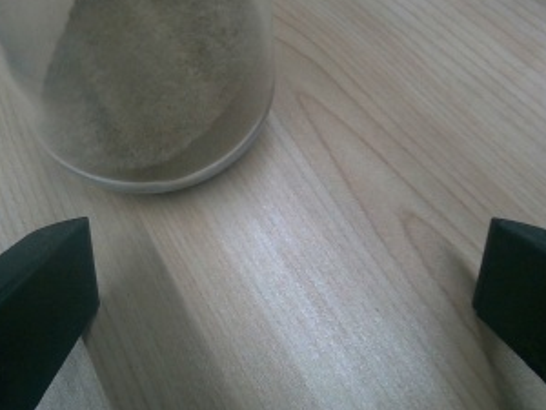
| d_depth(the spot at (366, 26), the spot at (295, 292)) | 4.9 centimeters. |
| depth reading for the spot at (472, 394) | 10.4 centimeters. |
| the spot at (432, 287) z distance from camera | 11.6 centimeters. |
| the spot at (148, 407) camera distance | 9.8 centimeters. |
| the spot at (135, 343) range from camera | 10.4 centimeters. |
